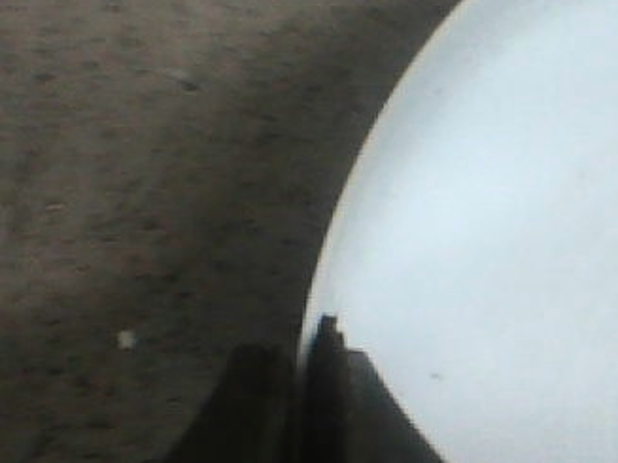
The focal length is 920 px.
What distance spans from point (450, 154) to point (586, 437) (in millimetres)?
60

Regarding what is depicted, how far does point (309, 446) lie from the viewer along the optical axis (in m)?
0.115

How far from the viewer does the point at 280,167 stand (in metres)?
0.221

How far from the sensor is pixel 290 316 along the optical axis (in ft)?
0.695

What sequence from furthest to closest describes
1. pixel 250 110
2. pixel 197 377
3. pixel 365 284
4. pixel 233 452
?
pixel 250 110
pixel 197 377
pixel 365 284
pixel 233 452

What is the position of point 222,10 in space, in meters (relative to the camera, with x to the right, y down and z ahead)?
(-0.021, -0.054, 0.227)

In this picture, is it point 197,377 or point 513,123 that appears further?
point 197,377

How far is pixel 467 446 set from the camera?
16.8 cm

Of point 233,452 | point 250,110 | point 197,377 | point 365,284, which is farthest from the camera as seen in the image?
point 250,110

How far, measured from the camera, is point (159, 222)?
20.7 cm

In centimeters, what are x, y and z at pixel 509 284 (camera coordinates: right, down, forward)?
(3.7, 1.0, 17.1)

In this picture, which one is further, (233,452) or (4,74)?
(4,74)

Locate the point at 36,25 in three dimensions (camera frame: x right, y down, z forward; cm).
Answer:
(-6.2, -4.7, 21.0)

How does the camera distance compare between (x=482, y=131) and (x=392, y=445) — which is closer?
(x=392, y=445)

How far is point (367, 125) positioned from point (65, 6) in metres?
0.078

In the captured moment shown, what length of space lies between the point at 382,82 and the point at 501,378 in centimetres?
9.4

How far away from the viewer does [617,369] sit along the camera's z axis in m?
0.178

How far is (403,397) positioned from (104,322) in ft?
0.230

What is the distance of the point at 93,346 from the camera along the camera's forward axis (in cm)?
19.6

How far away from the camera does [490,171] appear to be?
0.167m

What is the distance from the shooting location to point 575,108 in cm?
17.4

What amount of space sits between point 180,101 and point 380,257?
0.080m

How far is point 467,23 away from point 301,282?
3.08 inches
